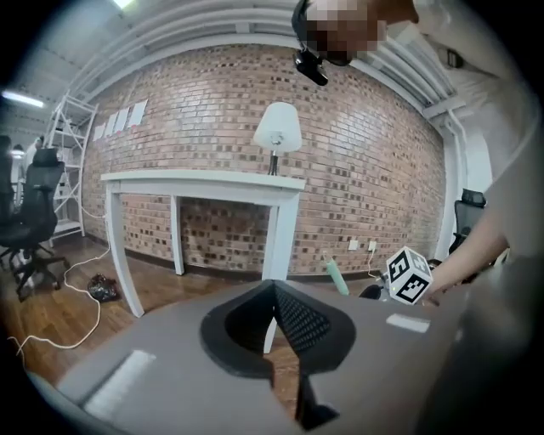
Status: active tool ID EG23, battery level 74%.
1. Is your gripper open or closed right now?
My gripper looks open, with a gap between its fingers.
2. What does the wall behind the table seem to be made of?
The wall seems to be made of bricks.
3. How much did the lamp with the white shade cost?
I can't tell what the lamp cost from a photo.
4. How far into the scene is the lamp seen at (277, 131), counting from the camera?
420 millimetres
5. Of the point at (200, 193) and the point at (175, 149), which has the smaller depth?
the point at (200, 193)
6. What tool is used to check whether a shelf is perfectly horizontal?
A spirit level.
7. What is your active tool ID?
It's EG23.
